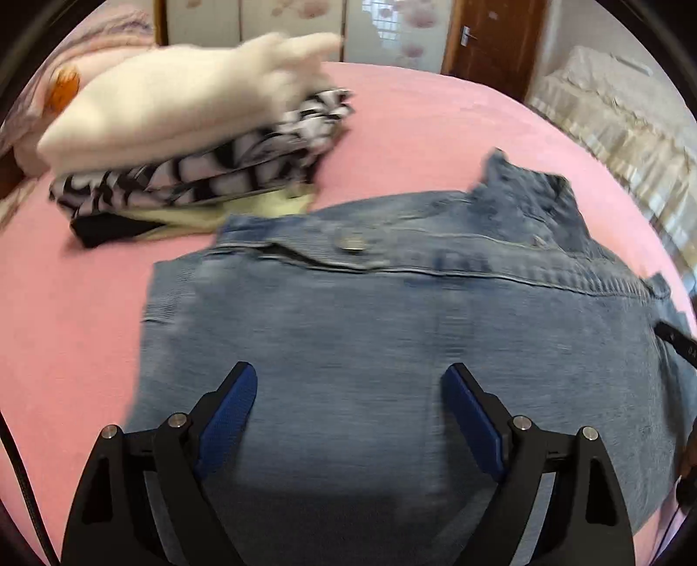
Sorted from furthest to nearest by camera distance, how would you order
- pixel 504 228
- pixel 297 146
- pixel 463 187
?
pixel 463 187
pixel 504 228
pixel 297 146

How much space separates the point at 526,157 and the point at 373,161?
278 mm

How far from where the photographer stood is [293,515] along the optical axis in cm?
7.8

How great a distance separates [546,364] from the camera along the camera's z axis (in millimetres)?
117

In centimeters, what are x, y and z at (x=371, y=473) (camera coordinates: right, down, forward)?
(1.0, 7.1, 9.0)

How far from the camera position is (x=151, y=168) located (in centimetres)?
13.4

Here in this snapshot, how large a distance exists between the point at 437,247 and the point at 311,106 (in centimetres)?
17.5

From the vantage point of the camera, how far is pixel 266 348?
0.392 feet

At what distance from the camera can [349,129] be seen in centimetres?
30.6

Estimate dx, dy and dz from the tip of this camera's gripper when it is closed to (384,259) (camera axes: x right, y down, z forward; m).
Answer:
(0.021, -0.055, 0.017)

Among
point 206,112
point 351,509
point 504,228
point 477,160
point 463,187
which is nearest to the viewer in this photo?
point 351,509

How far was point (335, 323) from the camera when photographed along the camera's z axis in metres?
0.13

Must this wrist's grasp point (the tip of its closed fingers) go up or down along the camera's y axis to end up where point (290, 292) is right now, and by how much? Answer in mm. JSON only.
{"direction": "up", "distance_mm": 37}

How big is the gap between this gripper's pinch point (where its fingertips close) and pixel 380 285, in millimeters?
45

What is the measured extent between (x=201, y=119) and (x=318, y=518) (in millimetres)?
206

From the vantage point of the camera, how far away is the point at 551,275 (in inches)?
5.83

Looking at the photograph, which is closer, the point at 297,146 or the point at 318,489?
the point at 318,489

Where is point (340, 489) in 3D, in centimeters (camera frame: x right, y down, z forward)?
(-0.2, 7.7, 8.6)

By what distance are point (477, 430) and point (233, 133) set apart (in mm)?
191

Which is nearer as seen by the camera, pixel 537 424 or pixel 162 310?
pixel 537 424

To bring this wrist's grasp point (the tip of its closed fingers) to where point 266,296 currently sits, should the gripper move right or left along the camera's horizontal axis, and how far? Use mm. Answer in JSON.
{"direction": "left", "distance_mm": 41}

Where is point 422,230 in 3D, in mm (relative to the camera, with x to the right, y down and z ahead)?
(51, -43, 171)

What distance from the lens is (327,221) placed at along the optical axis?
16.7cm

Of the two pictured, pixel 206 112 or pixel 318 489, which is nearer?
pixel 318 489

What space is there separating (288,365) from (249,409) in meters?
0.03

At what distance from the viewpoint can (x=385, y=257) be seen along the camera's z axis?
0.15m

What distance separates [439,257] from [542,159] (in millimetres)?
393
